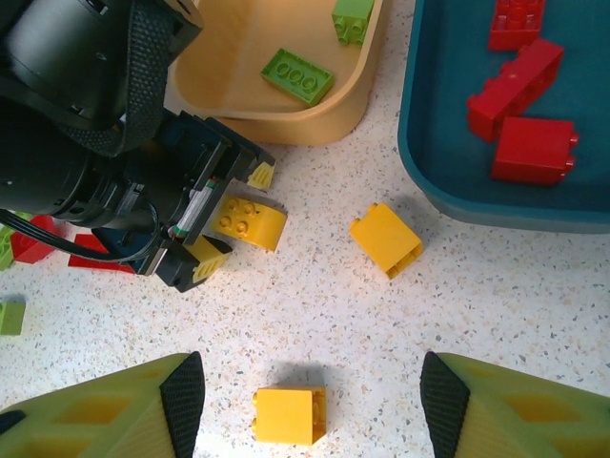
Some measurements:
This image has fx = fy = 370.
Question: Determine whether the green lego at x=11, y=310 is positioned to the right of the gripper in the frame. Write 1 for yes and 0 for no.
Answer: 0

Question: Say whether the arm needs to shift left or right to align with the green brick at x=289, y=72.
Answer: left

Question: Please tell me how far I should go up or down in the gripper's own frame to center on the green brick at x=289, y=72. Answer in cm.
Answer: 5.4 cm up

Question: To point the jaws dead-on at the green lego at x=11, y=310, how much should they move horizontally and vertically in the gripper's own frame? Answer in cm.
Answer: 29.2 cm left, then 15.7 cm down

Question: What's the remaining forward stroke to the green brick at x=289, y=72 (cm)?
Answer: 29.0 cm

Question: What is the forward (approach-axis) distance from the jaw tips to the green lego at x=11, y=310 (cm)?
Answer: 22.2 cm

